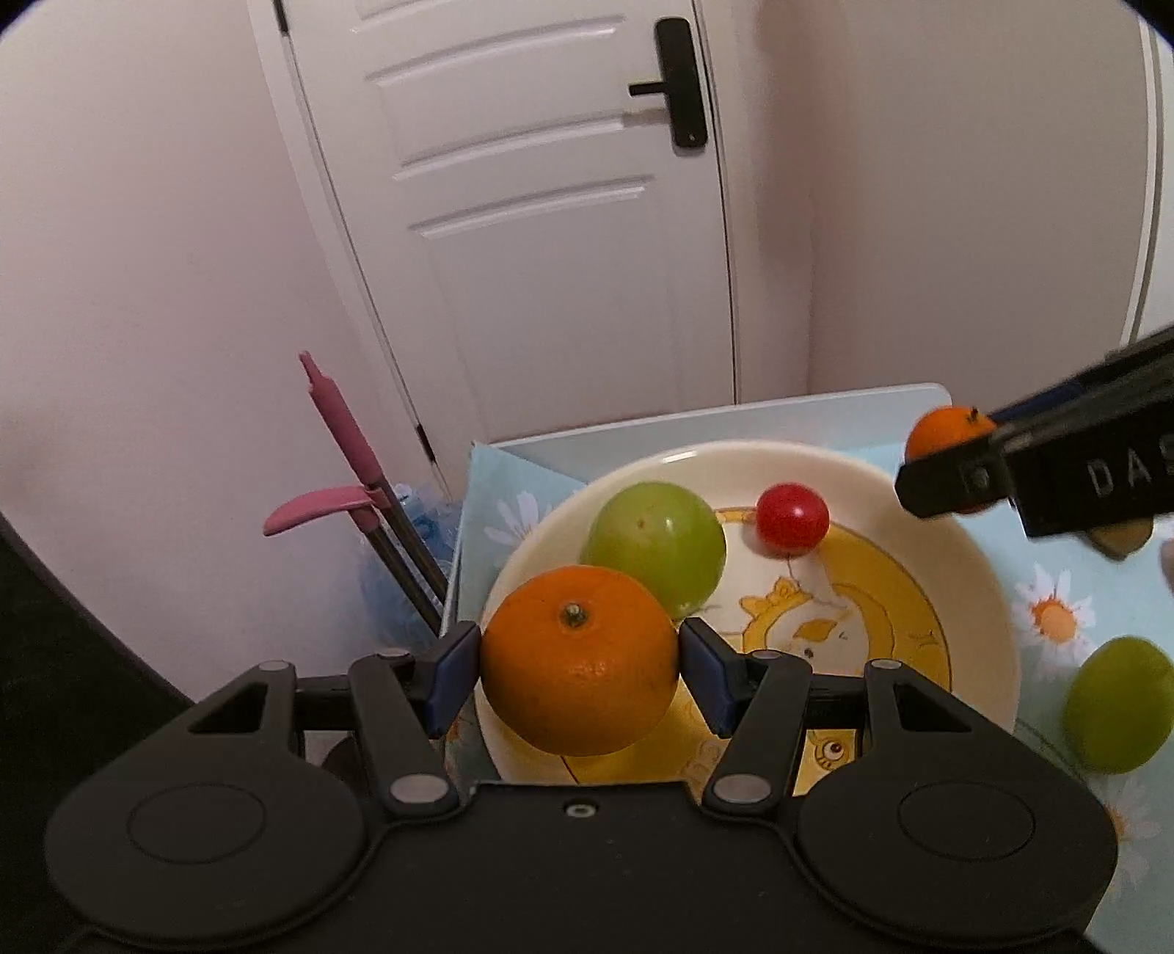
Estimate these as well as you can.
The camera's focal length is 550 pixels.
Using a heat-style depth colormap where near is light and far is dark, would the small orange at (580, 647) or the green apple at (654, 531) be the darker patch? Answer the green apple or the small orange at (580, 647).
the green apple

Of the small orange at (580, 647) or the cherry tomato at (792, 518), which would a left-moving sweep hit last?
the small orange

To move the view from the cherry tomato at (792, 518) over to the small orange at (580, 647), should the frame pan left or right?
left

